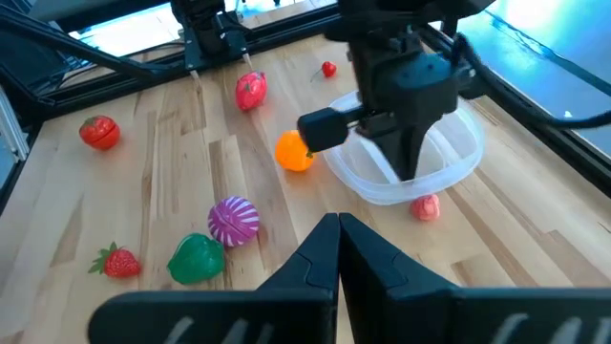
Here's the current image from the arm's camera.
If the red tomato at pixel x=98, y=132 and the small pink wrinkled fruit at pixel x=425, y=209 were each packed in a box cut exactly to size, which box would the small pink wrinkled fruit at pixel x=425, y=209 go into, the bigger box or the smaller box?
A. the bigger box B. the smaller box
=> B.
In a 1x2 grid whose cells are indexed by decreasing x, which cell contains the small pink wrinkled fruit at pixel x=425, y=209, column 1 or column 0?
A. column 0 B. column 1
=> A.
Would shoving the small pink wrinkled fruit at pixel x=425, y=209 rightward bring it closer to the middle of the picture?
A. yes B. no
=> B.
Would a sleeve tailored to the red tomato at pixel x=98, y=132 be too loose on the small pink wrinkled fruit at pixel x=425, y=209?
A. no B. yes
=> B.
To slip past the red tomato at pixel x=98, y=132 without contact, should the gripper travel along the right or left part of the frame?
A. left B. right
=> B.
